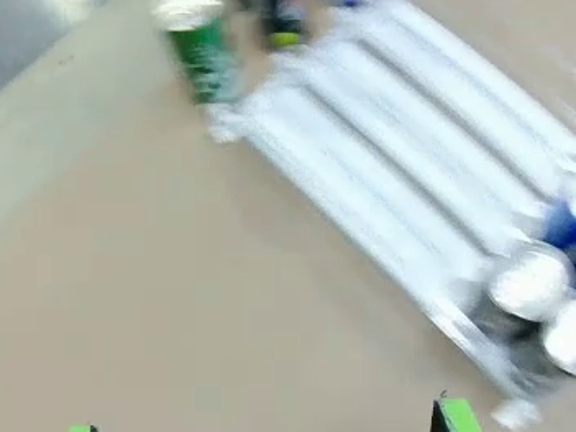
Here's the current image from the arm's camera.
Input: So how far is the spot at pixel 548,237 from the spot at pixel 511,188?
Options: 103 millimetres | 156 millimetres
Output: 103 millimetres
Input: From this vantage point, how far off is the spot at pixel 51,422?
Options: 1009 millimetres | 2133 millimetres | 478 millimetres
Output: 478 millimetres
Input: What distance separates the spot at pixel 365,127 from the camera?
Options: 541 millimetres | 262 millimetres
Output: 541 millimetres
Input: how far away is the spot at pixel 548,237 from the camera in this shot
Options: 412 millimetres | 265 millimetres
Output: 412 millimetres
Input: Compute the norm of the vector from the spot at pixel 365,127 to the spot at pixel 51,422.
Options: 629 millimetres | 390 millimetres
Output: 390 millimetres
Input: How far off is the spot at pixel 453,188 from whoever took this picture?
Options: 512 millimetres | 2748 millimetres | 897 millimetres | 1570 millimetres
Output: 512 millimetres
Input: Judging from the image, how far is the spot at pixel 158,160 from the spot at pixel 453,188?
Options: 274 millimetres | 74 millimetres | 142 millimetres
Output: 274 millimetres
